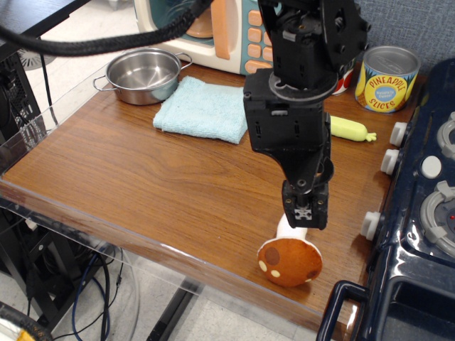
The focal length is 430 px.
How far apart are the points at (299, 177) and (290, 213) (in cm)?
3.6
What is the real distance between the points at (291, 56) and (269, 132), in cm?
5.4
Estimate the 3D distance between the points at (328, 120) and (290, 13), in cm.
9.9
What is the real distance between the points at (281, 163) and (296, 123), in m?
0.027
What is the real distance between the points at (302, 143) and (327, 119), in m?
0.051
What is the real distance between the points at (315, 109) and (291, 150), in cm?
3.6
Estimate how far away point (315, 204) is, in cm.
27.6
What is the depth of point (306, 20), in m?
0.231
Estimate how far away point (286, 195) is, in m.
0.274
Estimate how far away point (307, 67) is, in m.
0.231
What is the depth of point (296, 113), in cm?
25.6
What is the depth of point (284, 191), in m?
0.276
